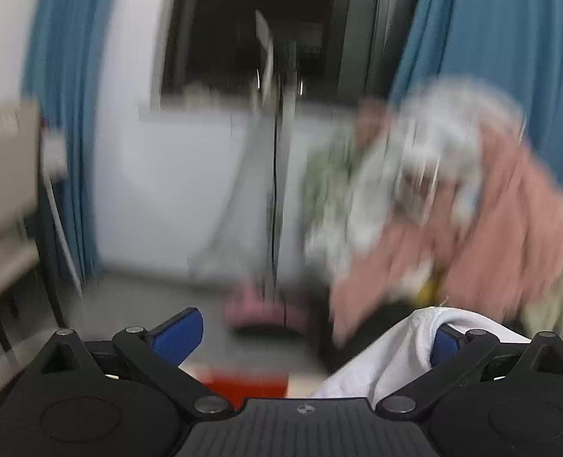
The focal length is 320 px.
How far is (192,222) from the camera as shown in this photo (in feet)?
4.397

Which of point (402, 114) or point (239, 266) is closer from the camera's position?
point (402, 114)

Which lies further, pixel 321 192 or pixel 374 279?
pixel 321 192

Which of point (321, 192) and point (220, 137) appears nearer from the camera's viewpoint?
point (321, 192)

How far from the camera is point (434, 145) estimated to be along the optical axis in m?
0.691

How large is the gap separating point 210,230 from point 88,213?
24.93 inches

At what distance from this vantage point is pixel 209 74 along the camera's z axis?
1232mm

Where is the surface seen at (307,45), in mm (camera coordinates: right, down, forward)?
(98, -768, 1177)

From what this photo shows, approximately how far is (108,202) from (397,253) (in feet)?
4.146

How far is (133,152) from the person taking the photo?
125.2 cm

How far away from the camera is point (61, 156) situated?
1.125 metres

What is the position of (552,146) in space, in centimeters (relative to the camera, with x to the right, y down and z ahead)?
(122.6, -38.8, 103.1)

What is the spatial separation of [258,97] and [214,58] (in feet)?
1.346

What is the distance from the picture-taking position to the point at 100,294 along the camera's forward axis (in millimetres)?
1296

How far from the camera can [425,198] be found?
73.4 cm

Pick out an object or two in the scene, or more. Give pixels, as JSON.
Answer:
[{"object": "dark night window", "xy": [285, 12]}]

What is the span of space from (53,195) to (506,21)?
2.056 m

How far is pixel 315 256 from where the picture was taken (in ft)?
2.856
